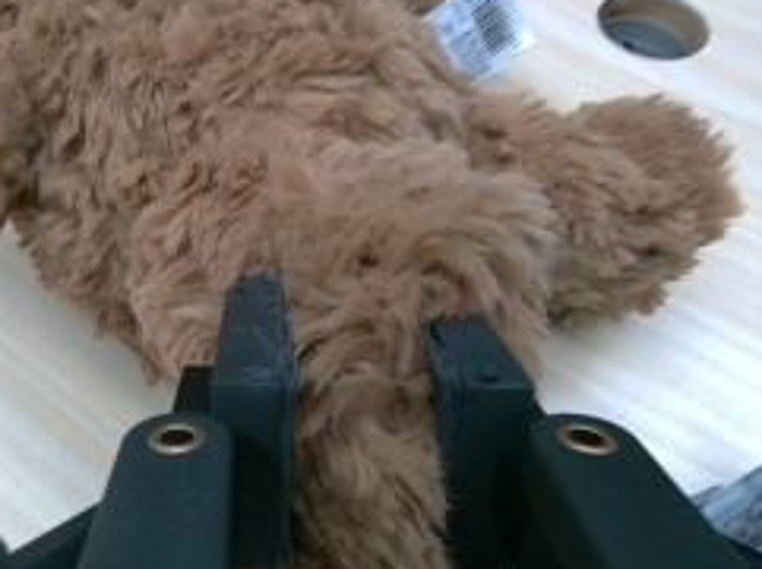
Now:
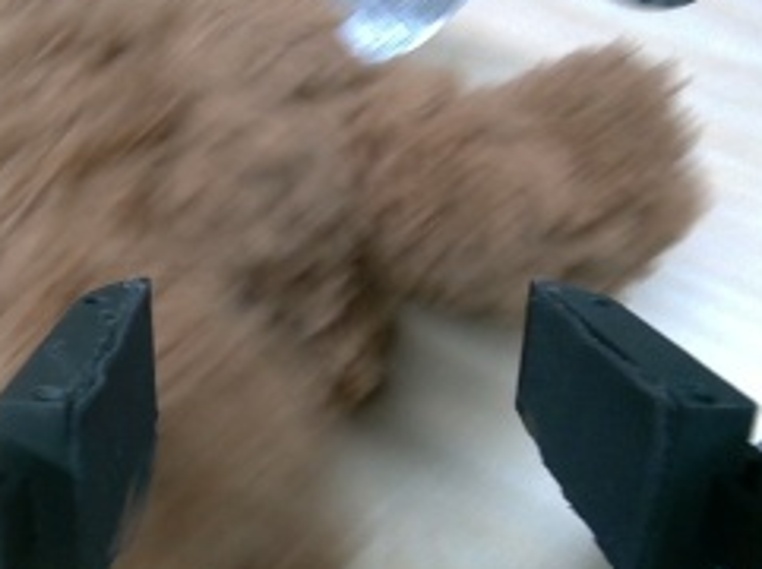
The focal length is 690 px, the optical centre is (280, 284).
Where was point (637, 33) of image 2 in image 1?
[637, 81]
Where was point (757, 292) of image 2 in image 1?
[750, 326]
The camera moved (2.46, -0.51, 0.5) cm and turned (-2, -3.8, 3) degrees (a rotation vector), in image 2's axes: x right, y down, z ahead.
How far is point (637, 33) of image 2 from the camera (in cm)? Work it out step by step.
Same point in image 1: (637, 81)
Lens distortion: small
With the camera's turn undone = (637, 81) rotated by (2, 3.8, -3) degrees = (689, 26)
Parallax in x = 689 - 637 = 52 px
Pixels from centre = 689 - 280 = 409 px
Depth = (focal length * move right - pixels from centre * move ahead) / parallax = (690 * 2.46 - 409 * 0.5) / 52 = (1697.4 - 204.5) / 52 = 1492.9 / 52 = 28.7 cm
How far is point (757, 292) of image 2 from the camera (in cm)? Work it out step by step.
Same point in image 1: (750, 326)
Lens distortion: small
With the camera's turn undone = (750, 326) rotated by (2, 3.8, -3) degrees = (821, 276)
Parallax in x = 821 - 757 = 64 px
Pixels from centre = 821 - 280 = 541 px
Depth = (focal length * move right - pixels from centre * move ahead) / parallax = (690 * 2.46 - 541 * 0.5) / 64 = (1697.4 - 270.5) / 64 = 1426.9 / 64 = 22.3 cm
